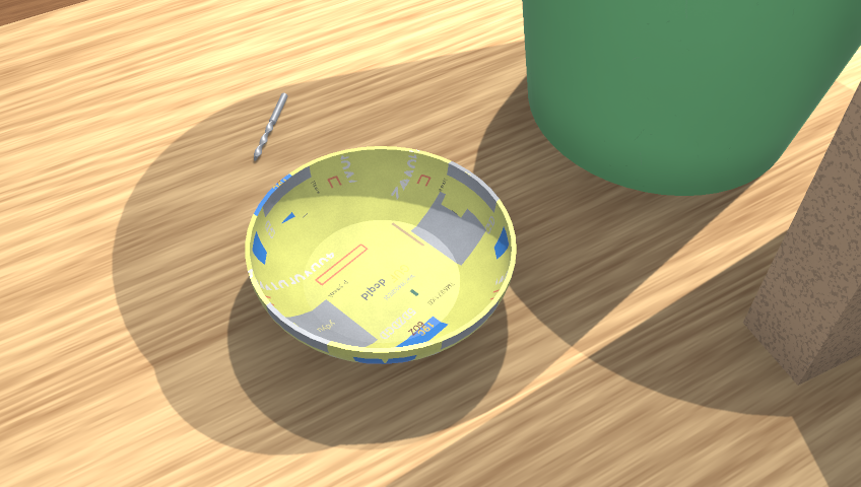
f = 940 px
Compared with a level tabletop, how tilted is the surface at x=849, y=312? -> 90 degrees
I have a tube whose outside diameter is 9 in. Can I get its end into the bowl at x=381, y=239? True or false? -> false
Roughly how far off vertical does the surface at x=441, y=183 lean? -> 29 degrees
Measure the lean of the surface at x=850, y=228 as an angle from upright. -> 0 degrees
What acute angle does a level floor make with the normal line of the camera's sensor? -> 50 degrees
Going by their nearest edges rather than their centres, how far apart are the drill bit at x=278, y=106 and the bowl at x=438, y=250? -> 2 in
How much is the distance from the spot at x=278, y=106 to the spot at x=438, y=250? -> 6 in
